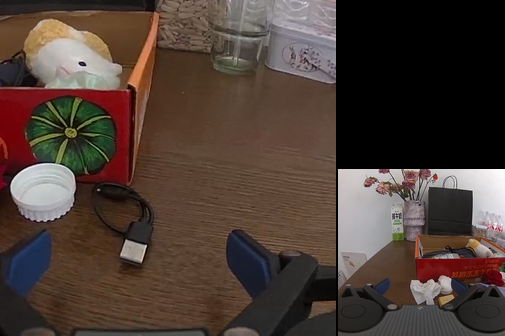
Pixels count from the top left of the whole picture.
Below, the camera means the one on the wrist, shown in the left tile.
Input: the white cap at (44, 192) broader than 8 cm
Output: No
Input: Seen from the camera, which is farther off, the tin at (303, 49) or the white cap at (44, 192)?
Output: tin
Input: Can you tell how far the plush toy at (70, 59) is from the camera (centimetres)? Number only.
Output: 27.6
